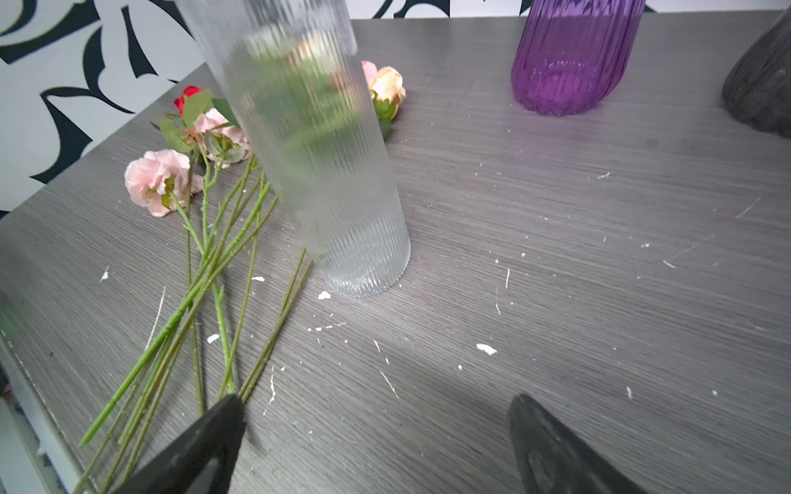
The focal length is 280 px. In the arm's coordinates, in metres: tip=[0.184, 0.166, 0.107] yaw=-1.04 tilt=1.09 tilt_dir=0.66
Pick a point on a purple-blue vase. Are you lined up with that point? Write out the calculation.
Purple-blue vase: pixel (578, 36)
Going straight down, the gripper lands at: (415, 431)
Offset right in the image ≈ 0.179 m
Offset up in the image ≈ 0.279 m
Image right, in the arm's axes = (cos(yaw), sin(yaw)) = (cos(-1.04), sin(-1.04)) = (0.506, -0.862)
Image up, in the arm's axes = (-sin(yaw), cos(yaw)) = (0.862, 0.506)
Move = offset right × image right + offset up × image up = 0.179 × (0.506, -0.862) + 0.279 × (0.862, 0.506) = (0.331, -0.013) m
Goal = tip + move = (0.184, 0.166) + (0.331, -0.013) = (0.515, 0.153) m
Length of the move = √(0.331² + (-0.013)²) = 0.331 m
Lined up (within 0.02 m)? 0.331 ≥ 0.02, so no
